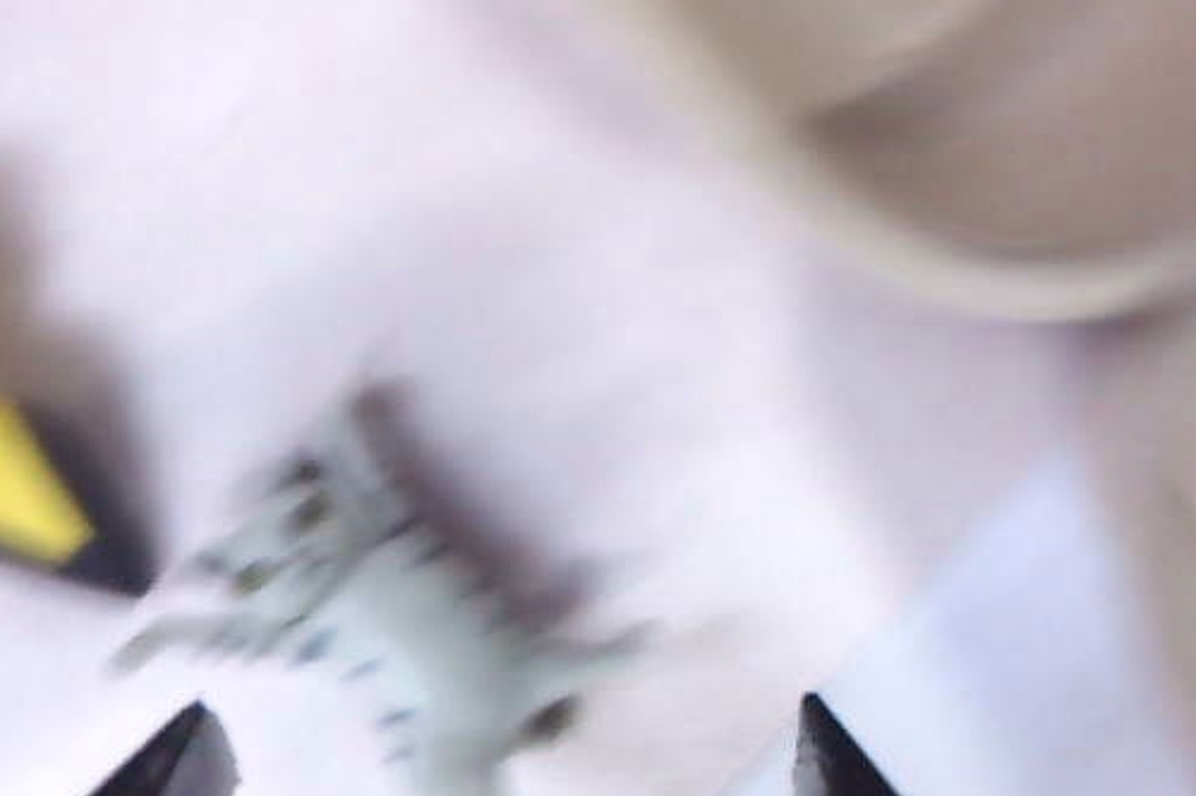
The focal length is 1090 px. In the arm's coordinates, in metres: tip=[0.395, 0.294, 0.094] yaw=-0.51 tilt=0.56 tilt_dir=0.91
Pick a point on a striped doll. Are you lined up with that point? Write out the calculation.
Striped doll: pixel (403, 634)
Spot straight below the gripper: (521, 547)
Offset right in the image ≈ -0.016 m
Offset up in the image ≈ -0.012 m
Image right, in the arm's axes = (cos(yaw), sin(yaw)) = (cos(-0.51), sin(-0.51)) = (0.873, -0.488)
Image up, in the arm's axes = (-sin(yaw), cos(yaw)) = (0.488, 0.873)
Move = offset right × image right + offset up × image up = -0.016 × (0.873, -0.488) + (-0.012) × (0.488, 0.873) = (-0.020, -0.003) m
Goal = tip + move = (0.395, 0.294) + (-0.020, -0.003) = (0.375, 0.291) m
Distance to move = √((-0.020)² + (-0.003)²) = 0.02022 m
Lined up (within 0.02 m)? 0.02022 ≥ 0.02, so no
